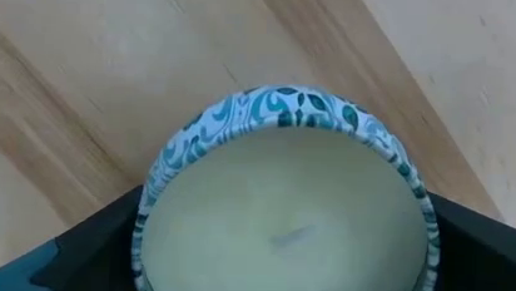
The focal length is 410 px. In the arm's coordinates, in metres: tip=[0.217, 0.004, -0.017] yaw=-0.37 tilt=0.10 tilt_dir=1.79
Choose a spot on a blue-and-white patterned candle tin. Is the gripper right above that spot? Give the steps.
Blue-and-white patterned candle tin: at (283, 241)
Spot straight below the gripper: (283, 210)
Error right in the image ~ -0.001 m
Error up in the image ~ 0.004 m
Image right, in the arm's axes = (cos(yaw), sin(yaw)) = (cos(-0.37), sin(-0.37)) = (0.932, -0.362)
Image up, in the arm's axes = (-sin(yaw), cos(yaw)) = (0.362, 0.932)
Move = error right * image right + error up * image up = -0.001 * (0.932, -0.362) + 0.004 * (0.362, 0.932) = (0.001, 0.004) m
Goal = tip + move = (0.217, 0.004) + (0.001, 0.004) = (0.218, 0.008) m
Length of the move = sqrt(0.001**2 + 0.004**2) = 0.004 m
Lined up (within 0.02 m)? 0.004 < 0.02, so yes
